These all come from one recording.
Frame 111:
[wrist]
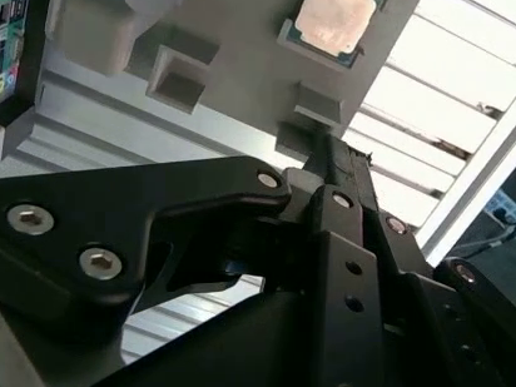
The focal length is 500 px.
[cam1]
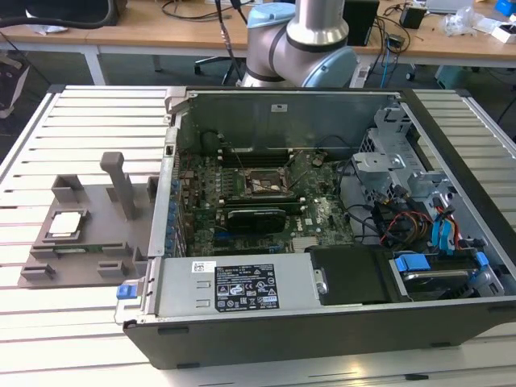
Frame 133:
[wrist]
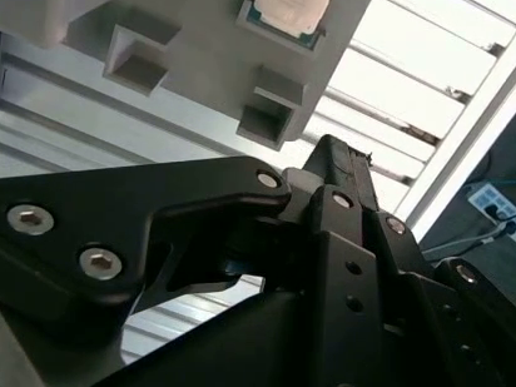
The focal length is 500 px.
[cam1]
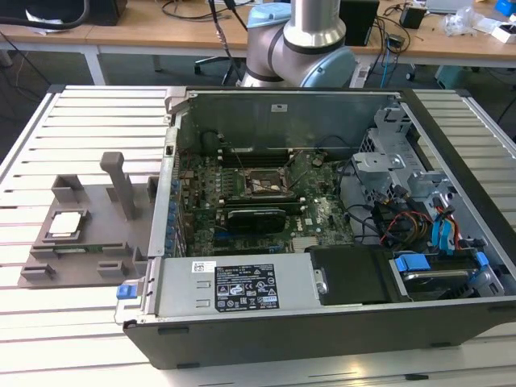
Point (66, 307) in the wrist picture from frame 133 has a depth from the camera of 68 millimetres.
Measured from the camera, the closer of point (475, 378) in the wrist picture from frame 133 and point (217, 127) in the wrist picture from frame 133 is point (475, 378) in the wrist picture from frame 133.
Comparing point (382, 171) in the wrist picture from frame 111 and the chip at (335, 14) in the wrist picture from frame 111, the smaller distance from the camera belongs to the chip at (335, 14) in the wrist picture from frame 111.
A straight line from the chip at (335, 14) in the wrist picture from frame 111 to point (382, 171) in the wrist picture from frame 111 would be 136 millimetres long.
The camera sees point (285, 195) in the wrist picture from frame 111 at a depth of 111 millimetres.
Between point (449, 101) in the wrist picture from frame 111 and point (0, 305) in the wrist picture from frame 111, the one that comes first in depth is point (0, 305) in the wrist picture from frame 111.
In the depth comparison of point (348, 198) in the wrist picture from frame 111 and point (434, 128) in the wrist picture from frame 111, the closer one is point (348, 198) in the wrist picture from frame 111.
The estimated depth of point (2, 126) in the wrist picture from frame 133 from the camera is 411 millimetres.
